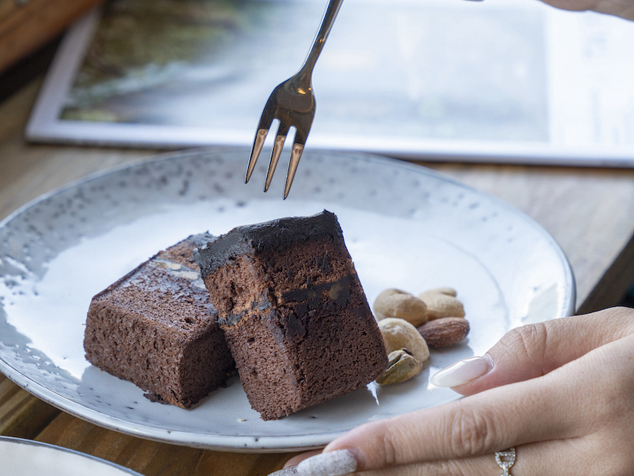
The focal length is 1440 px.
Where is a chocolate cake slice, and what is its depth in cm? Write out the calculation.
Location: (291, 312)
Edges: (252, 225), (332, 398)
Apparent size = √((332 - 252)² + (398 - 225)²) = 191 px
Actual size ≈ 6.0 cm
Distance = focal length × actual size / apparent size = 1440 × 6.0 / 191 = 45.2 cm
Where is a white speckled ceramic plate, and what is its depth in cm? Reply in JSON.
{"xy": [215, 197], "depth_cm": 55.4}
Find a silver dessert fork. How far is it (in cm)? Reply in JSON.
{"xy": [297, 87], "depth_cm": 51.7}
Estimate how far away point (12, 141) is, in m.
0.625
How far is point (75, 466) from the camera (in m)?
0.410
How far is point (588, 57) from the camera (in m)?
0.680
